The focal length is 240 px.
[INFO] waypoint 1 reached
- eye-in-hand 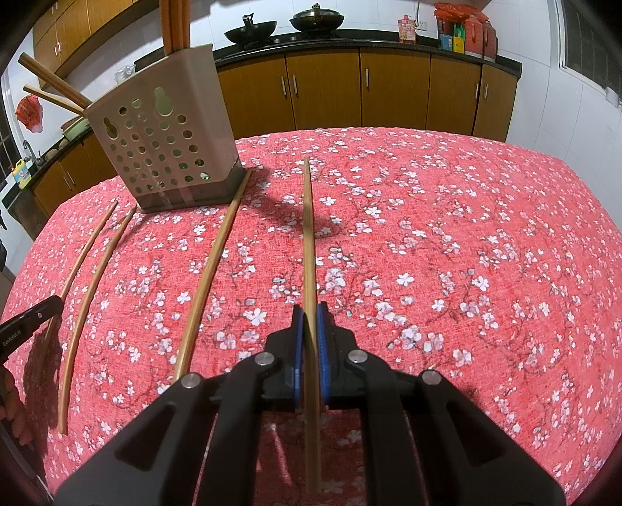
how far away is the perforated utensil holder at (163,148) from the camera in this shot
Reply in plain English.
The camera sees the perforated utensil holder at (163,148) at a depth of 0.163 m.
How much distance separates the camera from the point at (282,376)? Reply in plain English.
Looking through the camera, the point at (282,376) is about 0.072 m away.
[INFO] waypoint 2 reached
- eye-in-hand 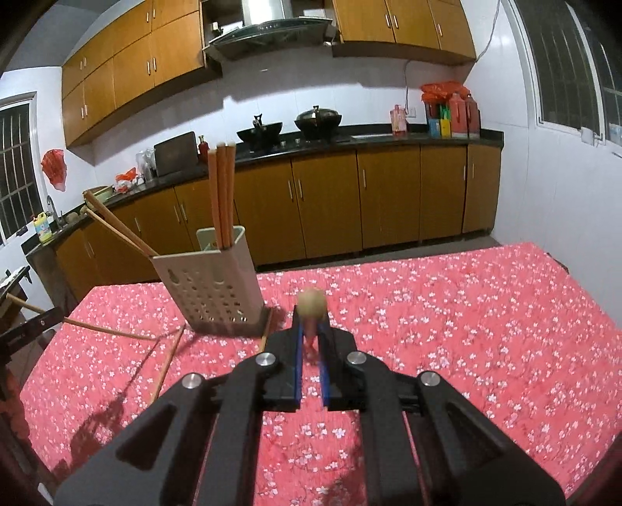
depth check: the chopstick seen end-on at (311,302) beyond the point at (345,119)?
no
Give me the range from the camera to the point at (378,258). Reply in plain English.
The camera sees the point at (378,258) at a depth of 1.586 m.
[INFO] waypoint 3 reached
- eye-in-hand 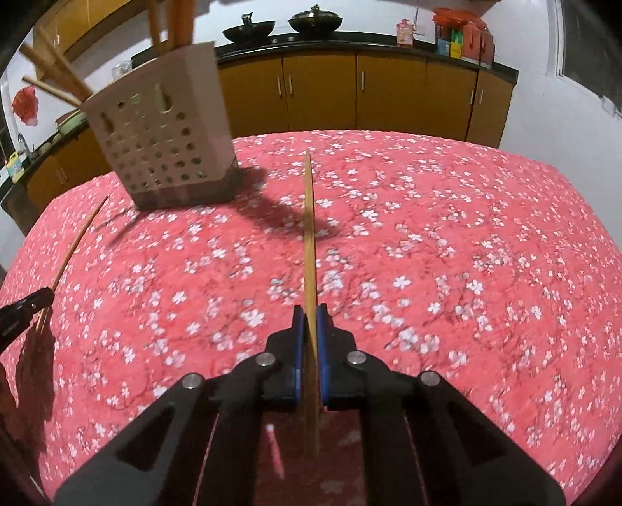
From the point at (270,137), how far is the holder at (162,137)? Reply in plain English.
The straight-line distance between the point at (270,137) and the holder at (162,137) is 0.169 m.
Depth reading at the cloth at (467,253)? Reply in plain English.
Relative to the camera, the cloth at (467,253) sits at a depth of 0.153 m.
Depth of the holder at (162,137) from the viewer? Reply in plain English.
The camera is separated from the holder at (162,137) by 0.153 m.
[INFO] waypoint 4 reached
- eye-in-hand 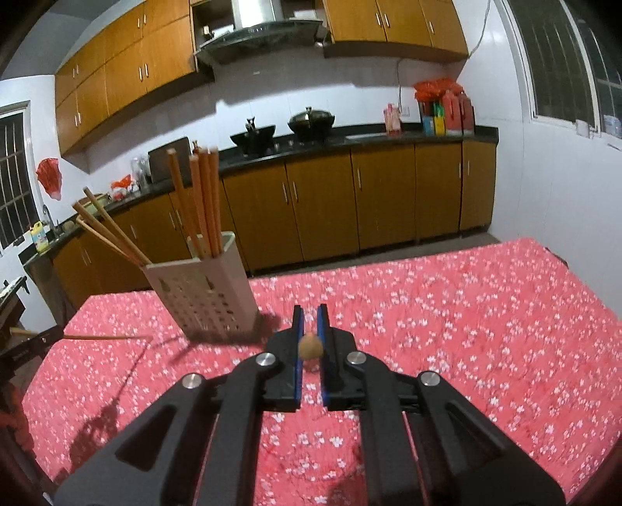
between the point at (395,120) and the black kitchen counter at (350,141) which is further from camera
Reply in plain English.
From the camera's viewpoint, the farther of the point at (395,120) and the black kitchen counter at (350,141) is the point at (395,120).
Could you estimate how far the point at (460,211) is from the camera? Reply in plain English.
The range from the camera to the point at (460,211) is 1.484 m.
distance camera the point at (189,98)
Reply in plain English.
The depth of the point at (189,98) is 1.470 m.
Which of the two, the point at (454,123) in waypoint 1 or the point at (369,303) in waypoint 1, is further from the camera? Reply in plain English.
Between the point at (454,123) in waypoint 1 and the point at (369,303) in waypoint 1, the one lying at greater depth is the point at (454,123) in waypoint 1.
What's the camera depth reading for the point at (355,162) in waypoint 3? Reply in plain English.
The z-distance from the camera to the point at (355,162) in waypoint 3 is 0.243 m.
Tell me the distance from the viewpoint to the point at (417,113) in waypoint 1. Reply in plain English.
The estimated depth of the point at (417,113) in waypoint 1 from the camera is 1.135 m.
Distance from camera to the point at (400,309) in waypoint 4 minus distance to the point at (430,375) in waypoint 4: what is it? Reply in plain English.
Relative to the camera, the point at (400,309) in waypoint 4 is deeper than the point at (430,375) in waypoint 4 by 0.260 m.
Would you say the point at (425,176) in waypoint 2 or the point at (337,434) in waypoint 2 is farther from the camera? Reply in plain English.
Of the point at (425,176) in waypoint 2 and the point at (337,434) in waypoint 2, the more distant from the viewpoint is the point at (425,176) in waypoint 2.
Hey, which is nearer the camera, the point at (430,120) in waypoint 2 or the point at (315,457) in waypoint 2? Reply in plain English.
The point at (430,120) in waypoint 2 and the point at (315,457) in waypoint 2 differ in depth, and the closer of them is the point at (315,457) in waypoint 2.
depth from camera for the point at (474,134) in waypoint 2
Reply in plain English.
The camera sees the point at (474,134) in waypoint 2 at a depth of 1.378 m.
